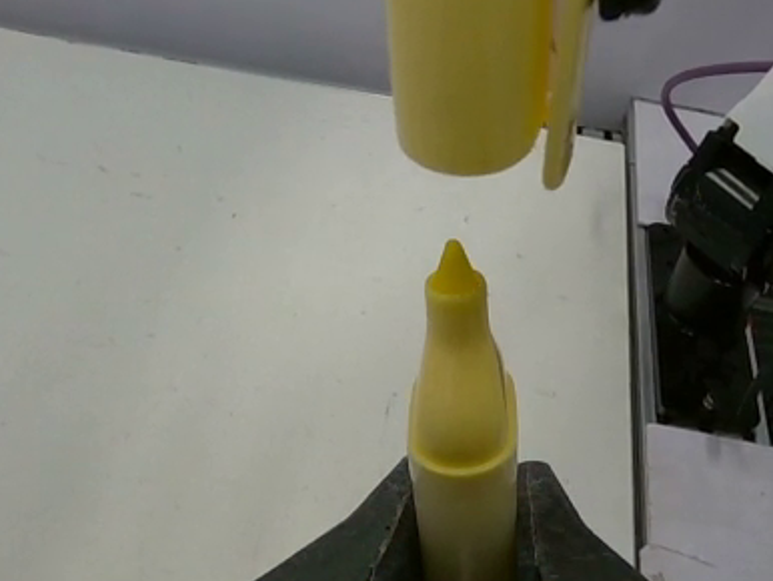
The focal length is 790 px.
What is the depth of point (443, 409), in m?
0.098
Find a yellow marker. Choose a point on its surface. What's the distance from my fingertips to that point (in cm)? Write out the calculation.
Where the fingertips would meet: pixel (477, 478), depth ≈ 14.9 cm
Yellow marker: pixel (465, 397), depth ≈ 9.8 cm
Forward = object depth - fingertip depth = 9.8 - 14.9 = -5.1 cm
Right of the fingertips ≈ 0.0 cm
Down from the fingertips ≈ -1.6 cm
Straight-line distance = √(forward² + right² + down²) = √((-5.1)² + 0.0² + (-1.6)²) = 5.3 cm
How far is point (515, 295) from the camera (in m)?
0.576
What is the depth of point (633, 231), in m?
0.635
